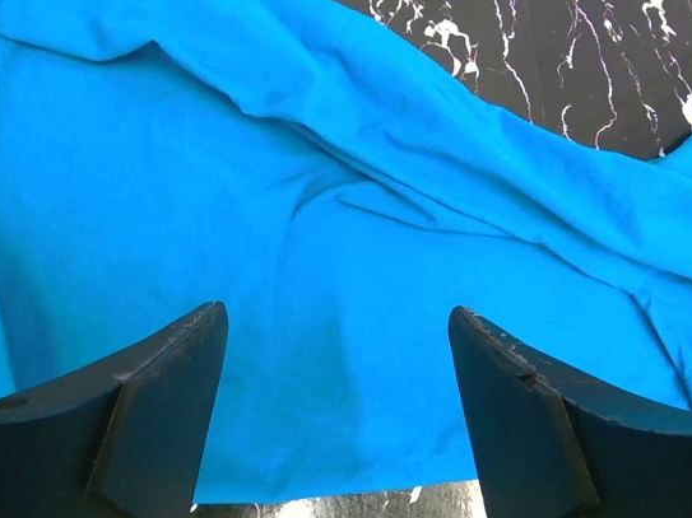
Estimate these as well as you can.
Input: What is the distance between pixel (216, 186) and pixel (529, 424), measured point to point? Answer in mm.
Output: 186 mm
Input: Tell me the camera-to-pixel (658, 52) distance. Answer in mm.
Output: 361 mm
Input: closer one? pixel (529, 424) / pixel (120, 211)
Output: Pixel (529, 424)
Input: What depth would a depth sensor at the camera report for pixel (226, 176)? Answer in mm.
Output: 238 mm
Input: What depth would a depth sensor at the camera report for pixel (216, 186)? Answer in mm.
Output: 235 mm
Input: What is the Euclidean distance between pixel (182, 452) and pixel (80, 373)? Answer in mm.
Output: 33 mm
